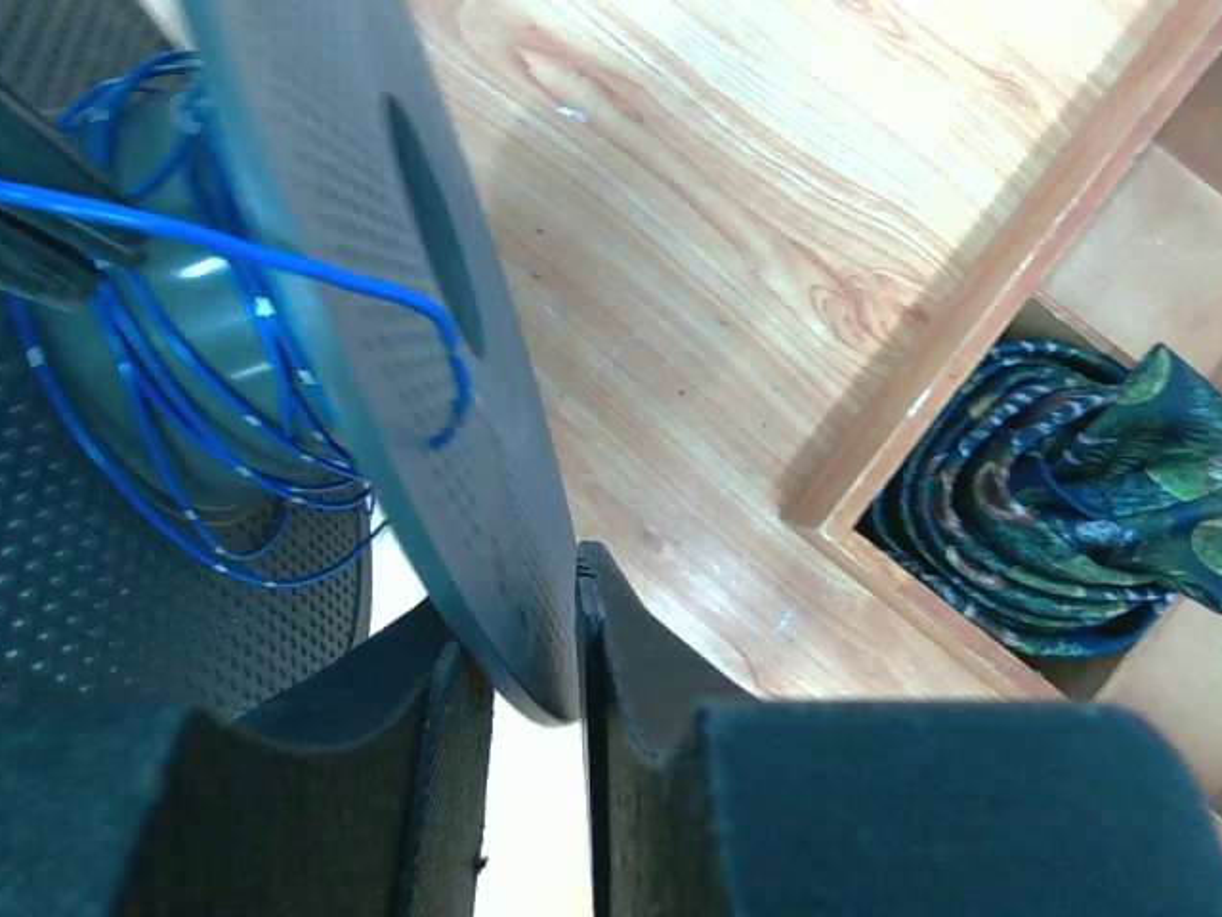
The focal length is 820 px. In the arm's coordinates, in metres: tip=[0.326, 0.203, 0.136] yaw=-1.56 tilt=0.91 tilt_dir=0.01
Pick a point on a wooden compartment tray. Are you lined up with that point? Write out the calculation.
Wooden compartment tray: at (1198, 234)
Where the gripper would land if lowered straight down: (556, 529)
Offset right in the image: about 0.210 m
Offset up in the image: about 0.097 m
Image right, in the arm's axes = (cos(yaw), sin(yaw)) = (cos(-1.56), sin(-1.56)) = (0.011, -1.000)
Image up, in the arm's axes = (-sin(yaw), cos(yaw)) = (1.000, 0.011)
Move = offset right * image right + offset up * image up = 0.210 * (0.011, -1.000) + 0.097 * (1.000, 0.011) = (0.099, -0.209) m
New position = tip + move = (0.326, 0.203) + (0.099, -0.209) = (0.425, -0.006) m
Distance to move = sqrt(0.099^2 + (-0.209)^2) = 0.231 m
Lined up (within 0.02 m)? 0.231 >= 0.02, so no
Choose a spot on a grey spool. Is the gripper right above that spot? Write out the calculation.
Grey spool: at (342, 157)
Where the gripper would land if lowered straight down: (556, 529)
Offset right in the image: about -0.019 m
Offset up in the image: about 0.050 m
Image right, in the arm's axes = (cos(yaw), sin(yaw)) = (cos(-1.56), sin(-1.56)) = (0.011, -1.000)
Image up, in the arm's axes = (-sin(yaw), cos(yaw)) = (1.000, 0.011)
Move = offset right * image right + offset up * image up = -0.019 * (0.011, -1.000) + 0.050 * (1.000, 0.011) = (0.050, 0.020) m
New position = tip + move = (0.326, 0.203) + (0.050, 0.020) = (0.376, 0.223) m
Distance to move = sqrt(0.050^2 + 0.020^2) = 0.054 m
Lined up (within 0.02 m)? 0.054 >= 0.02, so no
